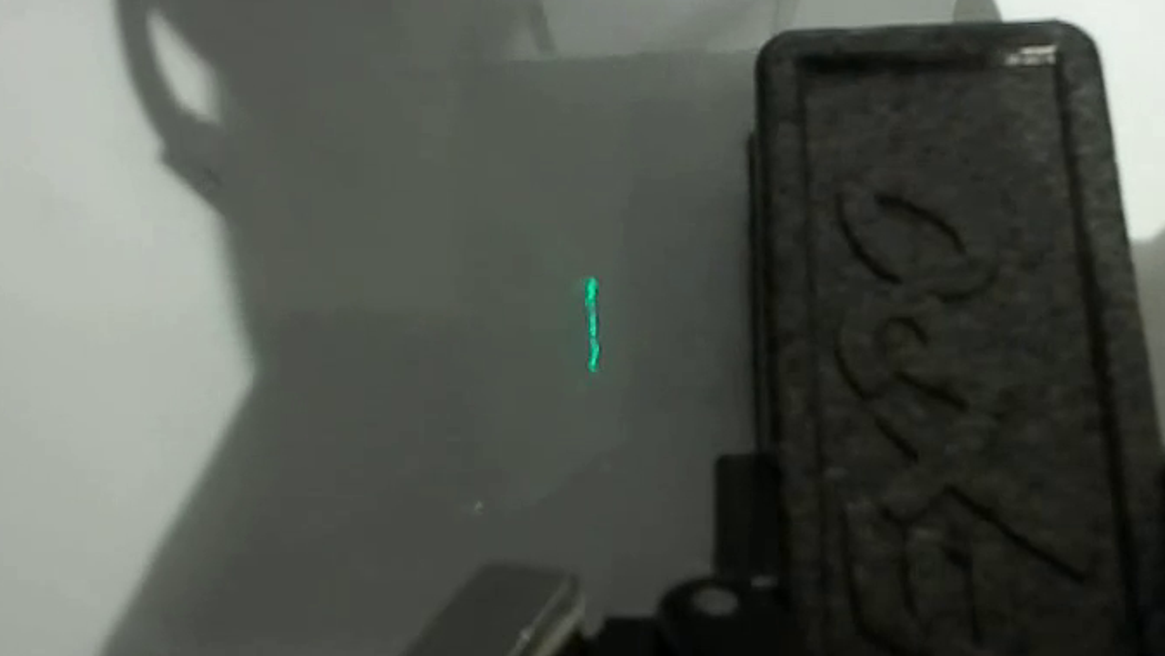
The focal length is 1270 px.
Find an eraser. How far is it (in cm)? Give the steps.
Position in the image: (949, 331)
Edge pixels: (758, 441), (1152, 392)
Span in pixels = √((1152 − 758)² + (441 − 392)²) = 397 px
Physical span ≈ 4.8 cm
Distance from the camera = focal length × physical span / span in pixels = 1270 × 4.8 / 397 = 15.4 cm
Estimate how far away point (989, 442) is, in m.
0.153
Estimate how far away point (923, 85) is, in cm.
17.0
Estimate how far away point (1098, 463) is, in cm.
15.3
